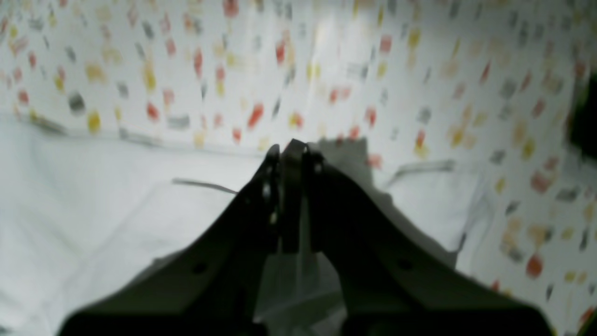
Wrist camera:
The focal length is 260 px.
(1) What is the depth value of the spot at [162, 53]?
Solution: 22.0 centimetres
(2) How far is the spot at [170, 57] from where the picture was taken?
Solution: 21.9 centimetres
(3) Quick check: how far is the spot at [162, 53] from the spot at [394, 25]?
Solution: 20.3 centimetres
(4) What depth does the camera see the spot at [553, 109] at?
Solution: 20.0 centimetres
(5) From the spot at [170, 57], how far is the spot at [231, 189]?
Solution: 12.9 centimetres
